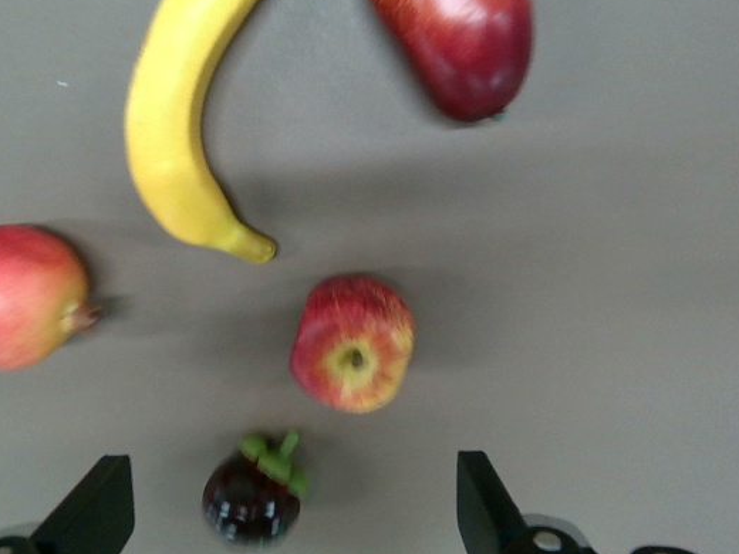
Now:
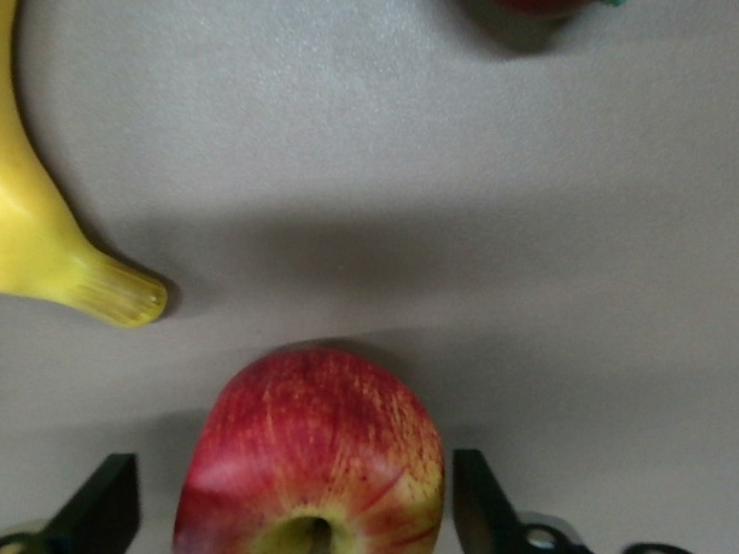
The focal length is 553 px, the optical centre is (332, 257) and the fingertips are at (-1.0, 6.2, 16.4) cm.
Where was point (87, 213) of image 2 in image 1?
[233, 205]
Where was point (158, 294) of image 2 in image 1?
[271, 247]
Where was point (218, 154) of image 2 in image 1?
[301, 173]
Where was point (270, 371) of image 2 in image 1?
[333, 285]
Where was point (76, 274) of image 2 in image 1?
[234, 237]
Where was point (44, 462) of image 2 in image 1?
[204, 332]
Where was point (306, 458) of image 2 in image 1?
[352, 320]
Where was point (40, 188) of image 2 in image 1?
[218, 195]
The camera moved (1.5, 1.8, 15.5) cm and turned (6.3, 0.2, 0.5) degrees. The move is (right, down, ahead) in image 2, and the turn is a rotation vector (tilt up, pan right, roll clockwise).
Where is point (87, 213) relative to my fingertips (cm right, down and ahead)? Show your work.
Same point in image 1: (233, 205)
Lens distortion: small
Corrected for the turn = (233, 205) rotated by (-6.3, -0.2, -0.5) degrees = (231, 267)
Parallax in x = 231 - 87 = 144 px
Pixels from centre = 231 - 332 = -101 px
Depth = (focal length * move right - pixels from centre * move ahead) / parallax = (553 * 1.5 - (-101) * 15.5) / 144 = (829.5 - (-1565.5)) / 144 = 2395 / 144 = 16.6 cm
Right of the camera = (x - centre x) * depth / focal length = (87 - 332) * 16.6 / 553 = -7.4 cm
Down from the camera = (y - centre y) * depth / focal length = (213 - 257) * 16.6 / 553 = -1.3 cm
Offset = (right, down, depth) - fingertips = (-7.4, -1.3, 16.6) - (-1.0, 6.2, 16.4) = (-6.4, -7.5, 0.2) cm
Is that point where the fingertips would close? no
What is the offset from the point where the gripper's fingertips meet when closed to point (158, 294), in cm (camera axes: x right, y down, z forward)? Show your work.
Same point in image 1: (271, 247)
Lens distortion: small
Corrected for the turn = (271, 247) rotated by (-6.3, -0.2, -0.5) degrees = (269, 309)
Parallax in x = 269 - 158 = 111 px
Pixels from centre = 269 - 332 = -63 px
Depth = (focal length * move right - pixels from centre * move ahead) / parallax = (553 * 1.5 - (-63) * 15.5) / 111 = (829.5 - (-976.5)) / 111 = 1806 / 111 = 16.3 cm
Right of the camera = (x - centre x) * depth / focal length = (158 - 332) * 16.3 / 553 = -5.1 cm
Down from the camera = (y - centre y) * depth / focal length = (294 - 257) * 16.3 / 553 = 1.1 cm
Offset = (right, down, depth) - fingertips = (-5.1, 1.1, 16.3) - (-1.0, 6.2, 16.4) = (-4.1, -5.1, -0.1) cm
Is that point where the fingertips would close? no
